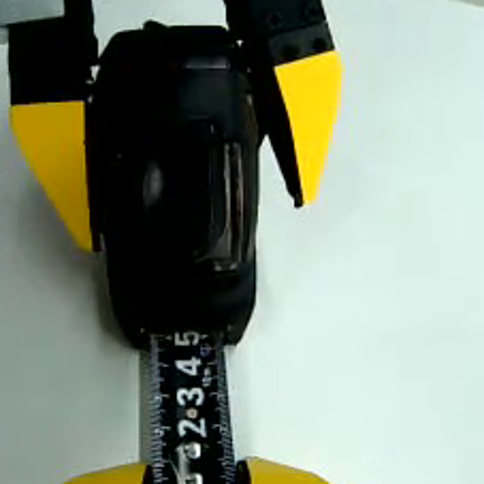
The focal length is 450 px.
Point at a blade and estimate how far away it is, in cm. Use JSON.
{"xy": [186, 412], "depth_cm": 12.3}
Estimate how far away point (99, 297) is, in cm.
17.3
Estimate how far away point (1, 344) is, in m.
0.158
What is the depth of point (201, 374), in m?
0.131
